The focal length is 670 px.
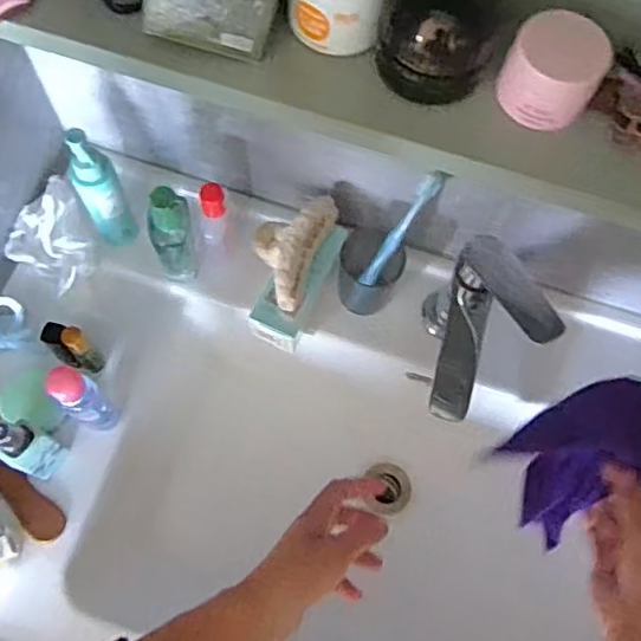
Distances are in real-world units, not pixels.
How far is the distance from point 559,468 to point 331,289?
278 millimetres

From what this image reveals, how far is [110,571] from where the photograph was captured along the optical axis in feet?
2.098

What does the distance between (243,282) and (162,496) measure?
0.236 meters

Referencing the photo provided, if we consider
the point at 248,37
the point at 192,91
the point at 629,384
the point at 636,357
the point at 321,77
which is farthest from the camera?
the point at 636,357

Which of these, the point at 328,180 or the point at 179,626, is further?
the point at 328,180

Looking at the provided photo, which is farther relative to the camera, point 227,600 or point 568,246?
point 568,246

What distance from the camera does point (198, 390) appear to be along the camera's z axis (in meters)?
0.733

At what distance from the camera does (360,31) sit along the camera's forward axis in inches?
14.60

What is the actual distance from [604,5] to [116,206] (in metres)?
0.458

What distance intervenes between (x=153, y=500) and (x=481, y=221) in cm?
43.1

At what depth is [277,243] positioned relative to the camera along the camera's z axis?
636 mm

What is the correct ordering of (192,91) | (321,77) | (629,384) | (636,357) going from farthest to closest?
(636,357)
(192,91)
(629,384)
(321,77)

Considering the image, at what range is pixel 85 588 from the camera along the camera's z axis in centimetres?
62.1

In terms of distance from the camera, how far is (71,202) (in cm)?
70.3

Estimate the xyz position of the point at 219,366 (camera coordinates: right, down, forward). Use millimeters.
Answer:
(-112, 50, 744)

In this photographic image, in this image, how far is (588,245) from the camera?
23.59 inches

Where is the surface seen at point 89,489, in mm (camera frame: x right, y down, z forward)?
(-216, 157, 629)

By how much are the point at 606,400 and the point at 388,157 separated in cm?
27.7

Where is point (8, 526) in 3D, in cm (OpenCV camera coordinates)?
(-27.4, 18.2, 59.3)

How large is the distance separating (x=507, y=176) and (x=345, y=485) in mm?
292

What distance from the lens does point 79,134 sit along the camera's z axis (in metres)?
0.561

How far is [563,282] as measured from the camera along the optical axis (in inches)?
25.91
